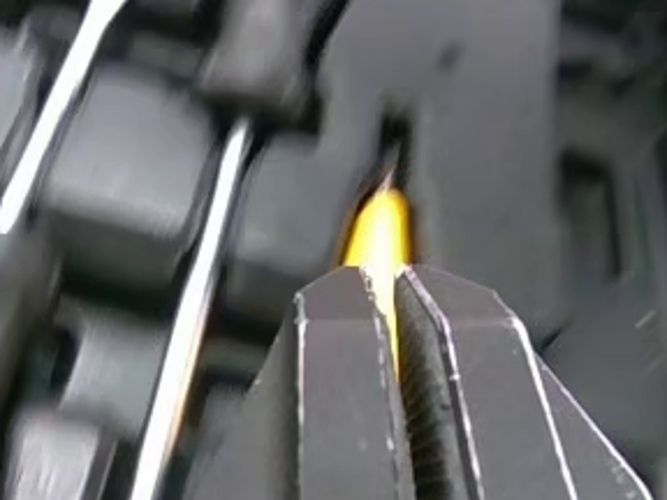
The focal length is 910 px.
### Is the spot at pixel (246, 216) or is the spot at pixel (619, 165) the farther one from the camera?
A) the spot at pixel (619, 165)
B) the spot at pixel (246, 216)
A) the spot at pixel (619, 165)

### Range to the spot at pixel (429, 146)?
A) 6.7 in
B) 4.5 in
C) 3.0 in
A) 6.7 in

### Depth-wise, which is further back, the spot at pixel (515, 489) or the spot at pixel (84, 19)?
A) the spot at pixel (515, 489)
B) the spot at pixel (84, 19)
B) the spot at pixel (84, 19)

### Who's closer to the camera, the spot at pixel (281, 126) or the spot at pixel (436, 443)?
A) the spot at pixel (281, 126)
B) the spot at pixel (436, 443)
B) the spot at pixel (436, 443)

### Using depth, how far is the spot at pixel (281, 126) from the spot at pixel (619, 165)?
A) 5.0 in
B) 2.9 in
B) 2.9 in

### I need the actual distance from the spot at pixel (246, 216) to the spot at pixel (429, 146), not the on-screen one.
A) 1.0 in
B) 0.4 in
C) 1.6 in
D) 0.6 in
C) 1.6 in

